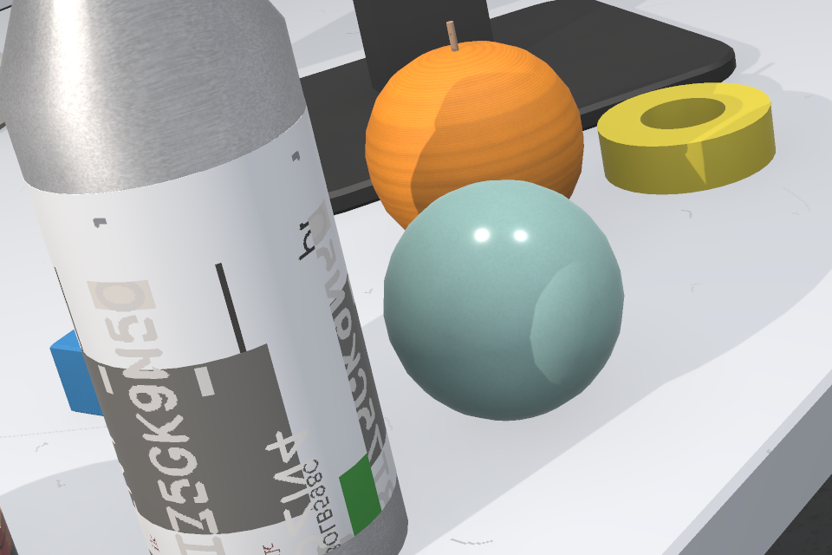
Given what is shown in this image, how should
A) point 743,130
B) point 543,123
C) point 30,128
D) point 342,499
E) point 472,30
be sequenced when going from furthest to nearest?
point 472,30 → point 743,130 → point 543,123 → point 342,499 → point 30,128

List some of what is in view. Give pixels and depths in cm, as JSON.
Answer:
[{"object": "ball", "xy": [503, 300], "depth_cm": 37.6}]

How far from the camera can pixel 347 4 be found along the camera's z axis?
0.898 metres

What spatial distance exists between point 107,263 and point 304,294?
0.044 meters

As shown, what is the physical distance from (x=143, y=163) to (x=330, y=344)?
64mm

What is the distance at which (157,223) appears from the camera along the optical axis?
1.010 feet

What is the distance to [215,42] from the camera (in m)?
0.303

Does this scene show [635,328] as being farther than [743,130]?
No

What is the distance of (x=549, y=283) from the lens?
0.377 m

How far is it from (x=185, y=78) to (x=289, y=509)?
10.4 cm

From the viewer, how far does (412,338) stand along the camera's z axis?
38.9 cm

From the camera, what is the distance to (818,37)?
66.1 centimetres

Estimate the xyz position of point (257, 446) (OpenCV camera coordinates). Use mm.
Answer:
(-36, 38, 332)

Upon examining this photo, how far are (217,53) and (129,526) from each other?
6.25 inches

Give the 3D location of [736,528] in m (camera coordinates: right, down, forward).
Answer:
(0.080, 0.063, 0.369)

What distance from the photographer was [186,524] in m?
0.343

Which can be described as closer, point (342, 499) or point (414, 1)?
point (342, 499)

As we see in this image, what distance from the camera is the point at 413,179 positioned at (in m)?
0.491
